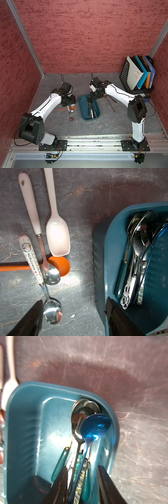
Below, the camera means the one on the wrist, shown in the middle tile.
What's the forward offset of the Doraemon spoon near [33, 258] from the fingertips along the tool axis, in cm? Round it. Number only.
7
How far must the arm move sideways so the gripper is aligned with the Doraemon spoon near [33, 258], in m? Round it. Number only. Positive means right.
-0.07
